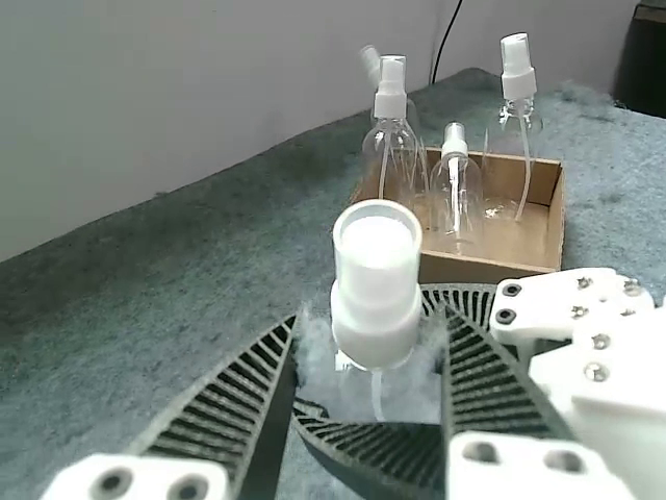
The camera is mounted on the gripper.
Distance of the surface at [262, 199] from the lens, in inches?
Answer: Close to 18.3 in.
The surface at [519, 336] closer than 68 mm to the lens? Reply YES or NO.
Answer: NO.
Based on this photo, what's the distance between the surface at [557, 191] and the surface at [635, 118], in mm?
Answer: Around 240 mm, point to point.
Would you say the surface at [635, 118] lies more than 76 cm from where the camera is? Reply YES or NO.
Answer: NO.
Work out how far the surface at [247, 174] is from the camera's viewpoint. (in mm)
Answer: Around 505 mm.
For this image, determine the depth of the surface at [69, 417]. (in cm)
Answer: 28.7 cm or so.
